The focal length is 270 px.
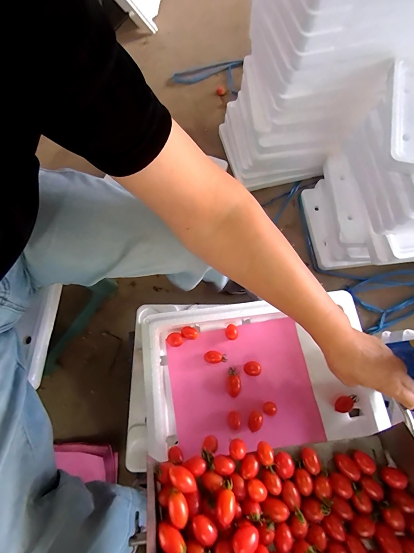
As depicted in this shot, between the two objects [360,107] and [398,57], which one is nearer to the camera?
[398,57]

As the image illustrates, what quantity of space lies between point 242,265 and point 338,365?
189mm

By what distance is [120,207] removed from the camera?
351mm

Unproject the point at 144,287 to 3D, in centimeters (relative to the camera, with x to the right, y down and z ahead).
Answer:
(-17.8, 3.3, 78.0)

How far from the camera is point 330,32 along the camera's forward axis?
1.624 ft

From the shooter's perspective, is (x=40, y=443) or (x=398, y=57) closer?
(x=40, y=443)

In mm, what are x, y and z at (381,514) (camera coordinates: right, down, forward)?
(204, 278, 317)

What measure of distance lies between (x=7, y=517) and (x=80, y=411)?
1.335 ft

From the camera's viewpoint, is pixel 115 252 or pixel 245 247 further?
pixel 115 252

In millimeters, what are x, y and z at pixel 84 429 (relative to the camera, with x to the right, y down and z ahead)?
(-295, 370, 655)

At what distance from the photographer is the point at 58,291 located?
49.8cm

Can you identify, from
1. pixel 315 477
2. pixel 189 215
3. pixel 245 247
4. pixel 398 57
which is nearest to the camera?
pixel 189 215

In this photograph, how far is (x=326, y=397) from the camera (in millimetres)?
444

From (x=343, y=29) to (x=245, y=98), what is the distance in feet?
1.026

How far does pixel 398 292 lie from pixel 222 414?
2.208 ft

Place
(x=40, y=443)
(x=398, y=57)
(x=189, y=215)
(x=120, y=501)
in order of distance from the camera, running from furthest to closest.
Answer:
(x=398, y=57) > (x=120, y=501) > (x=40, y=443) > (x=189, y=215)

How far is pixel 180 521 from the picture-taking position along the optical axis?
29.4cm

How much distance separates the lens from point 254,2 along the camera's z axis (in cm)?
61.6

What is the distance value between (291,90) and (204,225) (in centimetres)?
49.5

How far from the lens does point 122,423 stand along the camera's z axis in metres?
0.665

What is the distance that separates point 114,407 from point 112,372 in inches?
3.27

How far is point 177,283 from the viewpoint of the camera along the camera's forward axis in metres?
0.485

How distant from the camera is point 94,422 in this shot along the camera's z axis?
26.21 inches
